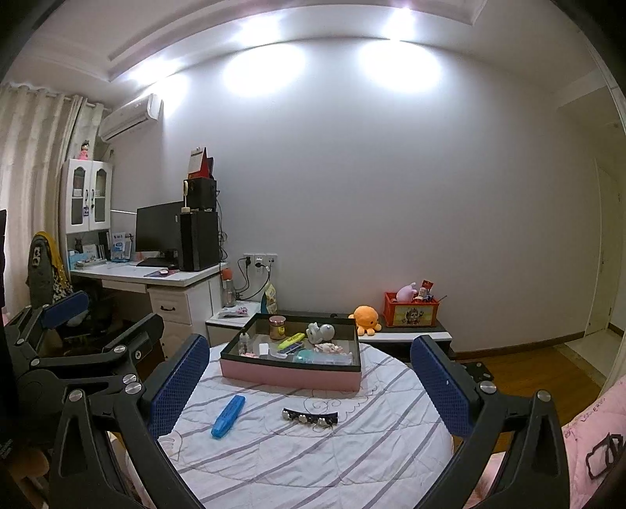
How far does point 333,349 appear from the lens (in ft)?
1.503

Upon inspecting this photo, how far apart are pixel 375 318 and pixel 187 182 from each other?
137.9 cm

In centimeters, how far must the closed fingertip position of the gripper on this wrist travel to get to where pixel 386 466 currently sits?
26.6

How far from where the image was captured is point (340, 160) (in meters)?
1.424

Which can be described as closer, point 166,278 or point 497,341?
point 166,278

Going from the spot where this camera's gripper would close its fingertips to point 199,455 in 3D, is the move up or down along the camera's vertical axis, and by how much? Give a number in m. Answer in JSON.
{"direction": "down", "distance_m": 0.224}

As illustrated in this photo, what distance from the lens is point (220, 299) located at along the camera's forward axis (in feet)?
5.026

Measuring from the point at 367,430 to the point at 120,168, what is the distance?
8.796 feet

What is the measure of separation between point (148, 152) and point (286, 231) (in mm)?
1504

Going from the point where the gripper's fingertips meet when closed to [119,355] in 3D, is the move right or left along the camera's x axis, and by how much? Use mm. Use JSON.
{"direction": "left", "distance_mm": 96}

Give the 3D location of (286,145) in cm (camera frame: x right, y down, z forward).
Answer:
(-13.9, -81.2, 145.2)

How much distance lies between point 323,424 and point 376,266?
4.233 feet

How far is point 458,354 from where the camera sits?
1.520 m

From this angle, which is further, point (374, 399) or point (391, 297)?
point (391, 297)

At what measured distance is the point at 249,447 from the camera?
0.269m

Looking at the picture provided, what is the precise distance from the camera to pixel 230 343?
48.5 cm

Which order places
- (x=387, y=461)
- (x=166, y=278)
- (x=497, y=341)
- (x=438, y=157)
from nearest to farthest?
(x=387, y=461) → (x=166, y=278) → (x=438, y=157) → (x=497, y=341)

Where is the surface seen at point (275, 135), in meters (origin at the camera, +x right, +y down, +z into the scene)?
(-0.218, -0.900, 1.448)

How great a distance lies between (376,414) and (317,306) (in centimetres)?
128.7

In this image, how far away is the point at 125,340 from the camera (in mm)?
102

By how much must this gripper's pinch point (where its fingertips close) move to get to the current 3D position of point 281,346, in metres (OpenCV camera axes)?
(-0.064, 0.147, 0.418)

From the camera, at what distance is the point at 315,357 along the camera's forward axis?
42.6cm

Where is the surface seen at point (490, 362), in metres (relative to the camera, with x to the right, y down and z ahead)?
(1.441, 0.742, 1.400)

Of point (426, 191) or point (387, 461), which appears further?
point (426, 191)

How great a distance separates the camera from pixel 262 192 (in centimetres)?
153.2

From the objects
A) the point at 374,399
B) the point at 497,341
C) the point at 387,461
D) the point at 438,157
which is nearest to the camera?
the point at 387,461

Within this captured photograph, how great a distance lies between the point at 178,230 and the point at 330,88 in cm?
138.6
